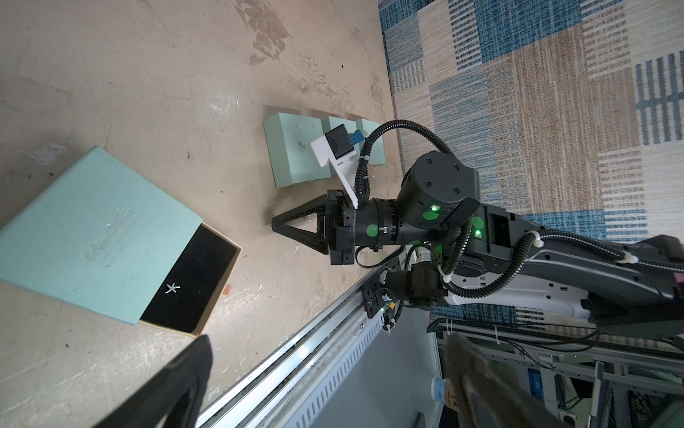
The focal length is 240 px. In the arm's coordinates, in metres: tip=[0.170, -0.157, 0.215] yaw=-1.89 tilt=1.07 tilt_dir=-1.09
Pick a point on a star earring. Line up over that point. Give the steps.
Star earring: pixel (172, 288)
Spot straight below the gripper: (166, 300)
Error right in the image ~ 0.004 m
Error up in the image ~ 0.009 m
Image right, in the arm's axes = (cos(yaw), sin(yaw)) = (cos(-1.89), sin(-1.89)) = (-0.314, -0.949)
Image up, in the arm's axes = (-sin(yaw), cos(yaw)) = (0.949, -0.314)
Move = error right * image right + error up * image up = 0.004 * (-0.314, -0.949) + 0.009 * (0.949, -0.314) = (0.007, -0.007) m
New position = tip + move = (0.170, -0.157) + (0.007, -0.007) = (0.177, -0.164) m
Distance to move = sqrt(0.007**2 + (-0.007)**2) = 0.010 m
Lined up to begin with (within 0.02 m)? 0.010 < 0.02, so yes
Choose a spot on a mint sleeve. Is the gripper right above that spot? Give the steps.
Mint sleeve: pixel (93, 229)
Spot straight below the gripper: (166, 300)
Error right in the image ~ -0.054 m
Error up in the image ~ 0.049 m
Image right, in the arm's axes = (cos(yaw), sin(yaw)) = (cos(-1.89), sin(-1.89)) = (-0.314, -0.949)
Image up, in the arm's axes = (-sin(yaw), cos(yaw)) = (0.949, -0.314)
Move = error right * image right + error up * image up = -0.054 * (-0.314, -0.949) + 0.049 * (0.949, -0.314) = (0.063, 0.036) m
New position = tip + move = (0.170, -0.157) + (0.063, 0.036) = (0.233, -0.121) m
Distance to move = sqrt(0.063**2 + 0.036**2) = 0.073 m
Lined up (within 0.02 m)? 0.073 >= 0.02, so no
